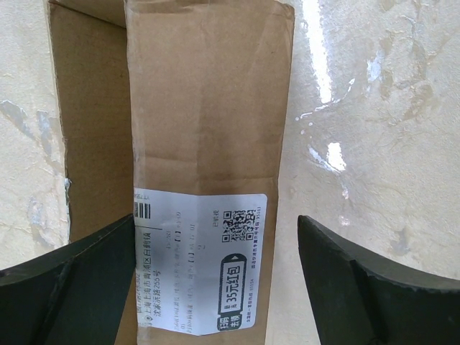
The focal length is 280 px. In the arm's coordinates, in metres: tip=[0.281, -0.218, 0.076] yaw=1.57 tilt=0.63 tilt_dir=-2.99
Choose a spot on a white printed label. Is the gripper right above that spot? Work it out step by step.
White printed label: pixel (198, 244)
Spot straight below the gripper: (219, 221)
Offset right in the image ≈ -0.006 m
Offset up in the image ≈ -0.003 m
Image right, in the arm's axes = (cos(yaw), sin(yaw)) = (cos(1.57), sin(1.57)) = (0.001, 1.000)
Image up, in the arm's axes = (-sin(yaw), cos(yaw)) = (-1.000, 0.001)
Move = offset right × image right + offset up × image up = -0.006 × (0.001, 1.000) + (-0.003) × (-1.000, 0.001) = (0.003, -0.006) m
Target = tip + move = (0.281, -0.218) + (0.003, -0.006) = (0.284, -0.224) m
Distance to move = √(0.003² + (-0.006)²) = 0.007 m
Lined up (within 0.02 m)? 0.007 < 0.02, so yes
